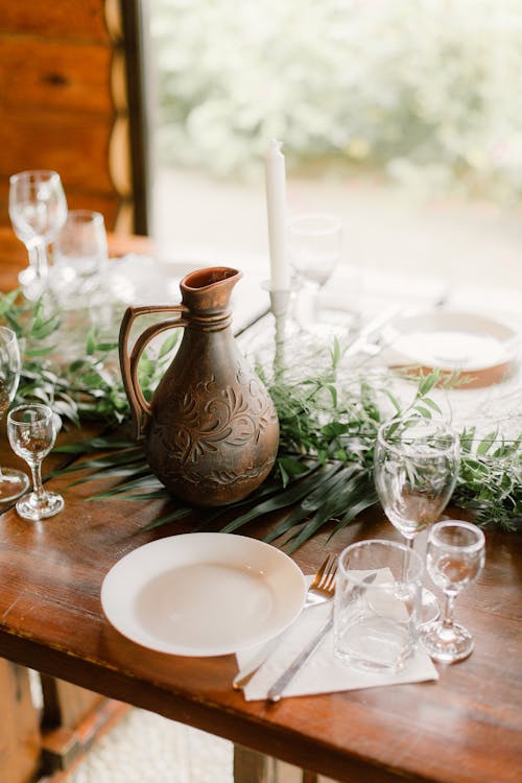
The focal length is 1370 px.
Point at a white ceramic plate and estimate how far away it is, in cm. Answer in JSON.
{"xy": [204, 593], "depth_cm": 139.0}
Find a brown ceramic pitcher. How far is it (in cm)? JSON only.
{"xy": [203, 398], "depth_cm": 146.4}
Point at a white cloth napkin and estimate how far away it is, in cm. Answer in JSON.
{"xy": [324, 663], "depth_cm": 129.8}
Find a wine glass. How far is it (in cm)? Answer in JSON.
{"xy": [416, 479], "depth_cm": 135.4}
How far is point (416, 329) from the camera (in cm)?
195.5
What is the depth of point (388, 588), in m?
1.374
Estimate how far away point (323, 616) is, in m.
1.358
